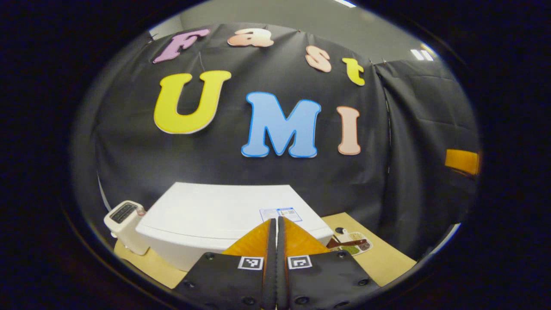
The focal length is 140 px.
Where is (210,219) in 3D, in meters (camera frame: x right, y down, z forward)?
(-0.137, 0.149, 0.241)

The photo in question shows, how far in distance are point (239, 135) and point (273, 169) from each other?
216 mm

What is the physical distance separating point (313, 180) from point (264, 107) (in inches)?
17.53

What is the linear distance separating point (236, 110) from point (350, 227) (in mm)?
829

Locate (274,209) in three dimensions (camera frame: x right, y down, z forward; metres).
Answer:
(-0.001, 0.144, 0.315)

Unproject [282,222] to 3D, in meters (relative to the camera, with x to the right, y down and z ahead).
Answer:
(0.007, 0.074, 0.123)

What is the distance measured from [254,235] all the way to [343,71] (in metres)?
1.018

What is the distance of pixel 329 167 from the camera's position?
66.4 cm

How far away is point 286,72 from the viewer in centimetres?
55.6

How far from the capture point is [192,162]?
0.476 meters

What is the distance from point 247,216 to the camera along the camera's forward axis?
276 mm

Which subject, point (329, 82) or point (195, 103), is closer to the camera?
point (195, 103)

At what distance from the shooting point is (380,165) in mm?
732

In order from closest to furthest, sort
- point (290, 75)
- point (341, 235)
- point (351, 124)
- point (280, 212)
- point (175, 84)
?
point (280, 212) < point (175, 84) < point (341, 235) < point (290, 75) < point (351, 124)

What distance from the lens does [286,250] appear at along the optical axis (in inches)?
3.10

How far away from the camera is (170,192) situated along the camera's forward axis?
0.306 meters

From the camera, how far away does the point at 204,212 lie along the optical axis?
0.259 meters

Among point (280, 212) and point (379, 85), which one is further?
point (379, 85)

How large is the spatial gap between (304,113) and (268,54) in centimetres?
41.4

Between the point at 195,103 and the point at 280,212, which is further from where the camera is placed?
the point at 195,103

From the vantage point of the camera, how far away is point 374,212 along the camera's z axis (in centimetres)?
74.4

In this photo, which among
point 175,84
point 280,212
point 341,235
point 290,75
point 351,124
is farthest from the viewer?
point 351,124

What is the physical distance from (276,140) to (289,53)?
0.569 metres
